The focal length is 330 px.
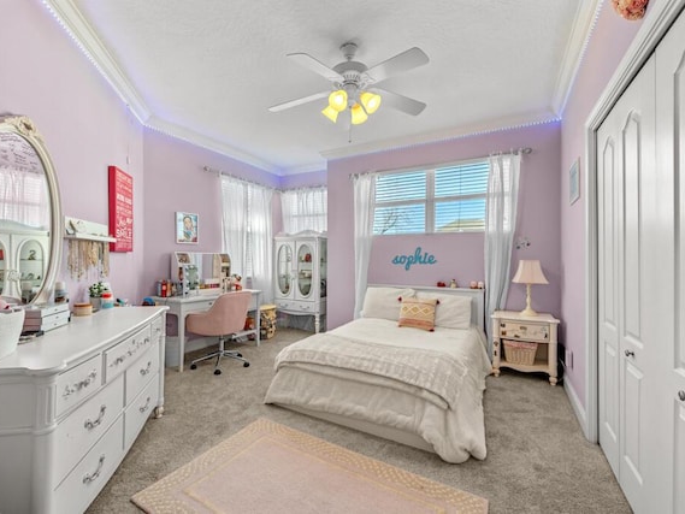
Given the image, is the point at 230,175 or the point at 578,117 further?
the point at 230,175

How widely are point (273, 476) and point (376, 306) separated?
242 centimetres

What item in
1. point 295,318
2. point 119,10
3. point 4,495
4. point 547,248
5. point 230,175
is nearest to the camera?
point 4,495

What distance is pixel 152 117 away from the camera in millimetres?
3698

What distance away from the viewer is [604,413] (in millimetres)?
2147

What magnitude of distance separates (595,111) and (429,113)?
1.82 metres

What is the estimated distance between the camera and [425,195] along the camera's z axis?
4.40 meters

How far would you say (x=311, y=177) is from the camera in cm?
581

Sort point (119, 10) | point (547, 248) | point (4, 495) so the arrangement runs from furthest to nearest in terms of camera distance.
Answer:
point (547, 248)
point (119, 10)
point (4, 495)

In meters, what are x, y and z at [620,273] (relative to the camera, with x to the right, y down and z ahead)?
(1.51, 0.09, 1.86)

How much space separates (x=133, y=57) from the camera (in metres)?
2.57

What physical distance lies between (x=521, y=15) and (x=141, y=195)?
3.88m

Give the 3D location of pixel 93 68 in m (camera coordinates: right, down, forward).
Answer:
(-1.97, -1.49, 2.52)

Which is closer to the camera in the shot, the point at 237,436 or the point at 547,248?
the point at 237,436

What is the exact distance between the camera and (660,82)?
1401 mm

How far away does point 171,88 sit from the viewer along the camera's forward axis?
10.0ft

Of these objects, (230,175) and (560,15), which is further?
(230,175)

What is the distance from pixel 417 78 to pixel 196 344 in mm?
4039

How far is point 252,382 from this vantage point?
3271 millimetres

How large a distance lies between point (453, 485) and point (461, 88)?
3.19 metres

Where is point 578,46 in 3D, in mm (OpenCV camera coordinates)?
(1683, -1509, 2436)

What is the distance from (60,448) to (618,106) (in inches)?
125

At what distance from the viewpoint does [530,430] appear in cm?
244
